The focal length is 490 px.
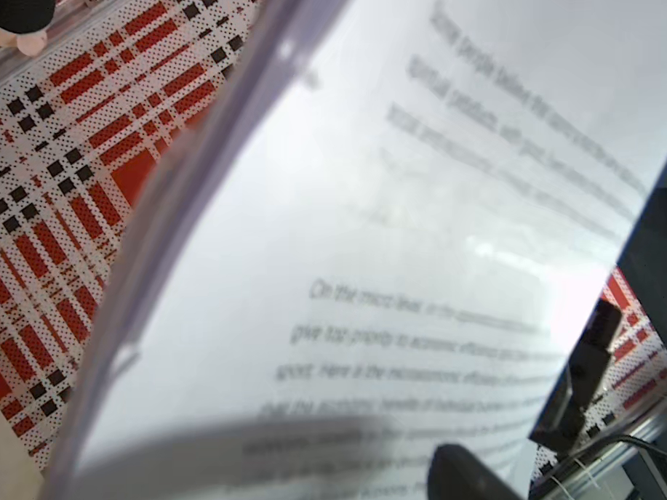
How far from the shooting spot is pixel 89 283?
0.715 metres

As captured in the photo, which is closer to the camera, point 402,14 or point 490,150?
point 402,14

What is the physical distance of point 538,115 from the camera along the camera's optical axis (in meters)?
0.094

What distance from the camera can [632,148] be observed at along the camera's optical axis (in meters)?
0.132

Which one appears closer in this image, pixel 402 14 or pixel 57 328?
pixel 402 14

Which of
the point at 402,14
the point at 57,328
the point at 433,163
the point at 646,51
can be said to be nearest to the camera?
the point at 402,14

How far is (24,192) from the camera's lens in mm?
671

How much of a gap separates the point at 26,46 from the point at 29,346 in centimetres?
46.6

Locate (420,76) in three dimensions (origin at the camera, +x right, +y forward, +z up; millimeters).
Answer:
(11, 67, 21)

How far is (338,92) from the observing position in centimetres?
5.9

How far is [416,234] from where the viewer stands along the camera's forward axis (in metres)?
0.086

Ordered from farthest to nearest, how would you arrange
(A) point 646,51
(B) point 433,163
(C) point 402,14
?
(A) point 646,51 → (B) point 433,163 → (C) point 402,14

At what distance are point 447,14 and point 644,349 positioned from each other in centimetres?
109.6

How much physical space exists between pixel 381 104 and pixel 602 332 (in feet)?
0.768

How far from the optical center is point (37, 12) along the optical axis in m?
0.411

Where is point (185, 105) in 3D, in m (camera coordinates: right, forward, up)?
(-0.234, 0.738, 0.215)

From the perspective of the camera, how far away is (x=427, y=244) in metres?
0.090

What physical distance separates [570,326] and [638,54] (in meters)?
0.080

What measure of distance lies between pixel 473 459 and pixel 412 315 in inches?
1.00

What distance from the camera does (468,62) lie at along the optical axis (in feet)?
0.240

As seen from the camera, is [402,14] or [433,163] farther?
[433,163]

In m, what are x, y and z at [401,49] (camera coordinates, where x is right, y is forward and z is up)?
(0.008, 0.062, 0.023)

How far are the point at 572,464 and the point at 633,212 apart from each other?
946 millimetres
